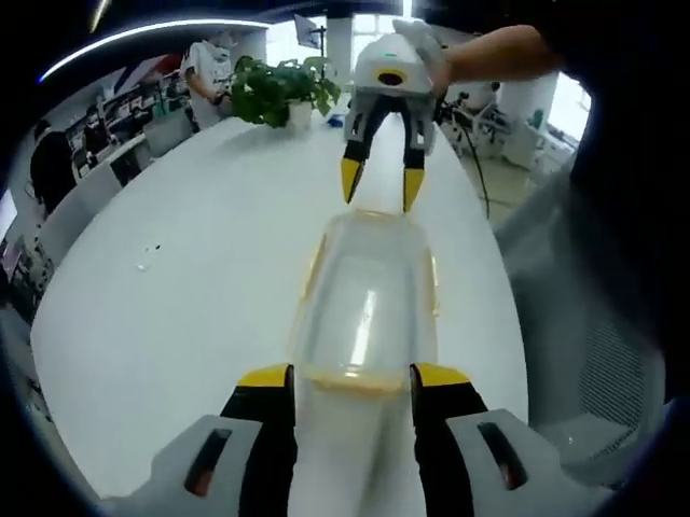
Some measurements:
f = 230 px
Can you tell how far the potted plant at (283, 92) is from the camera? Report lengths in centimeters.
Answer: 51.3 centimeters
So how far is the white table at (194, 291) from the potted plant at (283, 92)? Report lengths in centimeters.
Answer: 59.0 centimeters
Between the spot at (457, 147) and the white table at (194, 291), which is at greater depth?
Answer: the spot at (457, 147)
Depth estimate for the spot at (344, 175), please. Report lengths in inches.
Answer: 9.4 inches
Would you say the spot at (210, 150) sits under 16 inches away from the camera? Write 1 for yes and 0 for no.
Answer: 0
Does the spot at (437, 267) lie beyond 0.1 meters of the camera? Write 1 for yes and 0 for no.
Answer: 1
